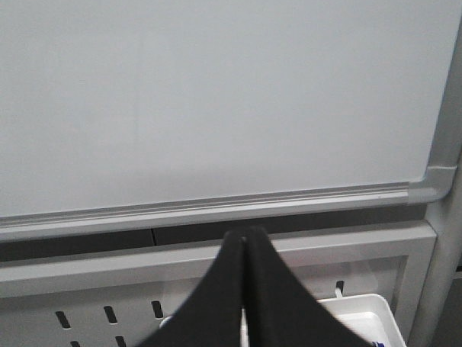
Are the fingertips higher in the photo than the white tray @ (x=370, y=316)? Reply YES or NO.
YES
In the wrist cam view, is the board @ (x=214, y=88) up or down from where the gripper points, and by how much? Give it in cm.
3 up
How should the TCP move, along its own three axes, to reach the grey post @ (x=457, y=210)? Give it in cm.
16 to the right; 6 down; 14 forward
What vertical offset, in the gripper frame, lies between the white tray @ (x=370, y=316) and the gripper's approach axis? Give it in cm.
17 down
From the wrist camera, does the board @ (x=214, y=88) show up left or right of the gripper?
left
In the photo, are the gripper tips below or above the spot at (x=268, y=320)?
above
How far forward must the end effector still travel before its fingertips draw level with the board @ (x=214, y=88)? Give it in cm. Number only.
12
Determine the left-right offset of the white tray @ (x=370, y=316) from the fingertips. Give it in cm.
11 to the right
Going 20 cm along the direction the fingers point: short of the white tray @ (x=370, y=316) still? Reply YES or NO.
NO
